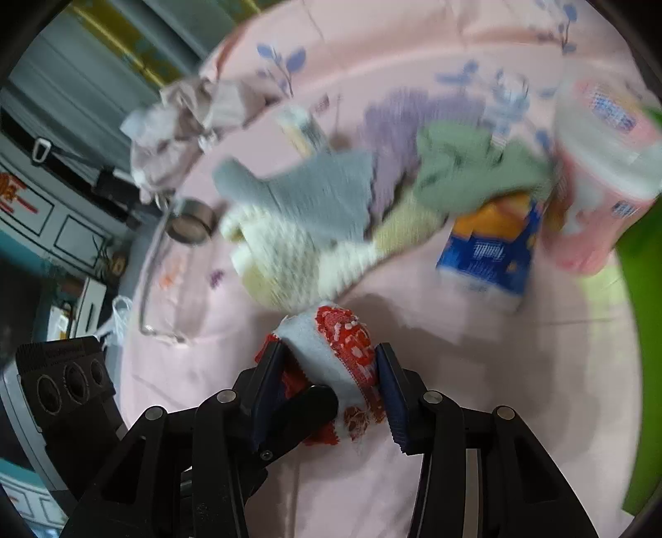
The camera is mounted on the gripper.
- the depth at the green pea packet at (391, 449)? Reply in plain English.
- I don't see any green pea packet in this image.
- Give the depth of the green cloth at (463, 165) relative to the camera. Reply in plain English.
- The camera sees the green cloth at (463, 165) at a depth of 4.9 inches.
- At which pixel can you see a crumpled pink cloth, and how far away, in inches?
- (186, 120), 15.2 inches
- Is the spot at pixel (529, 352) less than 8 inches out from the lens? Return a boolean.
- True
- Give an estimate of the distance between the spot at pixel (166, 417) and the spot at pixel (311, 351). Reply in plain English.
- Measured point to point, the spot at pixel (166, 417) and the spot at pixel (311, 351) are 2.6 inches apart.
- grey sock visible? Return a boolean.
- True
